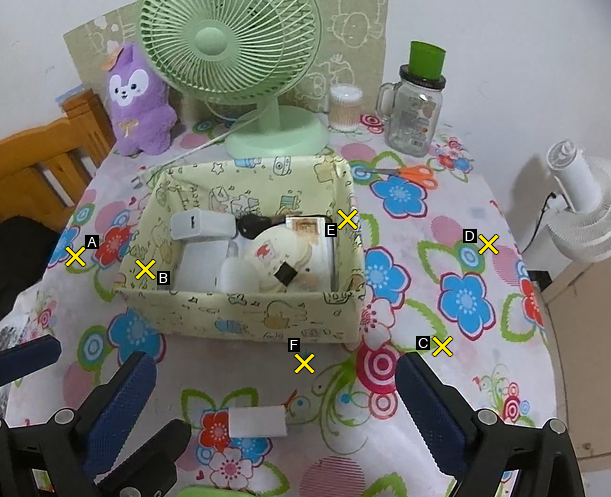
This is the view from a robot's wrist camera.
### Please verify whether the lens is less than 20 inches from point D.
yes

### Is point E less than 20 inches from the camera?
yes

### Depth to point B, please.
roughly 9.2 inches

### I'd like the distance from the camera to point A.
roughly 13.1 inches

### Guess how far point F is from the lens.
roughly 10.2 inches

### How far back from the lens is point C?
roughly 10.5 inches

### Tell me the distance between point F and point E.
roughly 5.4 inches

